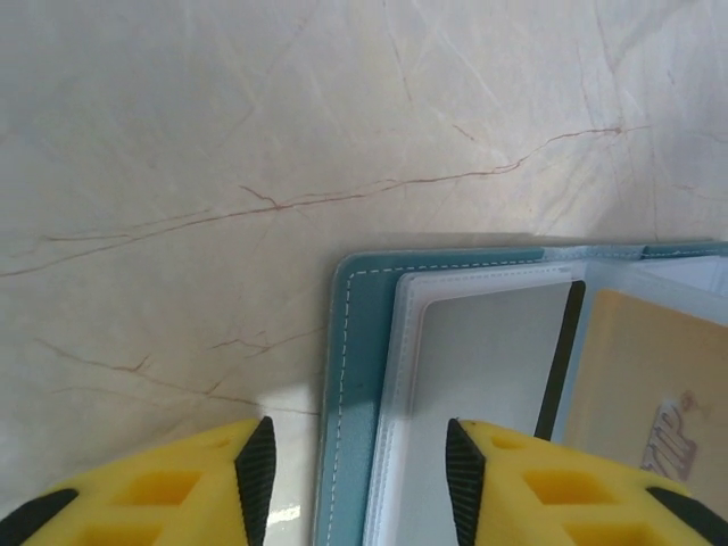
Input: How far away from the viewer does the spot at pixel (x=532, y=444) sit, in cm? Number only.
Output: 7.6
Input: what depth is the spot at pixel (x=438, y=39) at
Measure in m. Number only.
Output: 0.089
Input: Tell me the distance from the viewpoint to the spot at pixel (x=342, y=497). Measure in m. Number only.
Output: 0.108
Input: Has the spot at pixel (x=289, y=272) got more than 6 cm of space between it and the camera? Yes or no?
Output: yes
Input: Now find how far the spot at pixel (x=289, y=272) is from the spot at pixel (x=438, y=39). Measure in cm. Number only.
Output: 5.5
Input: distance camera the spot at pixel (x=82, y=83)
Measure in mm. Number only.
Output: 65
